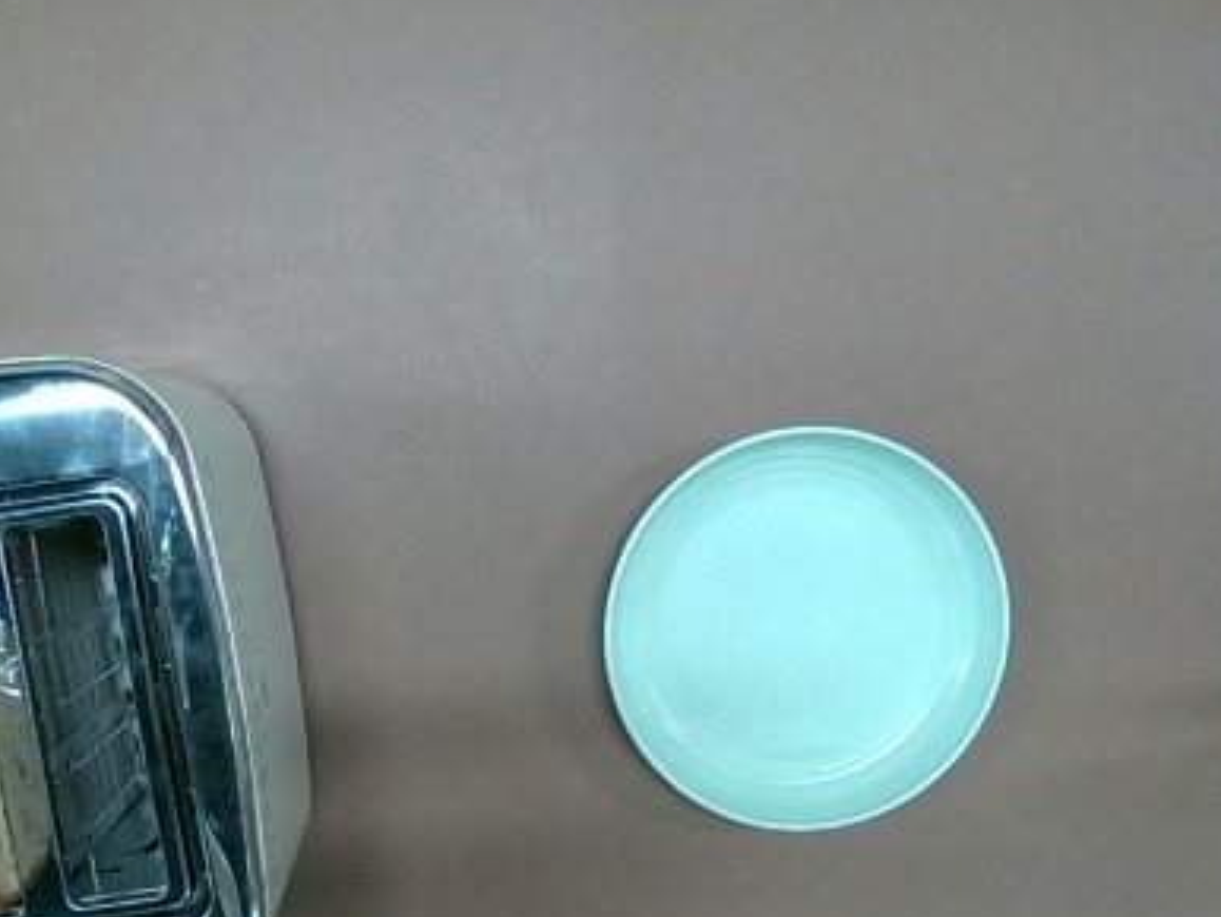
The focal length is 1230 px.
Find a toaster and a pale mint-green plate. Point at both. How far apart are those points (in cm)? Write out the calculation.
Toaster: at (64, 494), depth ≈ 41.7 cm
Pale mint-green plate: at (811, 602), depth ≈ 60.6 cm
Gap in the image plane ≈ 31.1 cm
Depth gap = 60.6 - 41.7 = 18.9 cm
Straight-line distance = sqrt(gap in the image plane^2 + depth gap^2) = sqrt(31.1^2 + 18.9^2) = 36.4 cm
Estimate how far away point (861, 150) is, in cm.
58.6
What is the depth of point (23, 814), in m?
0.425
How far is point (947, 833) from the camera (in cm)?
62.7
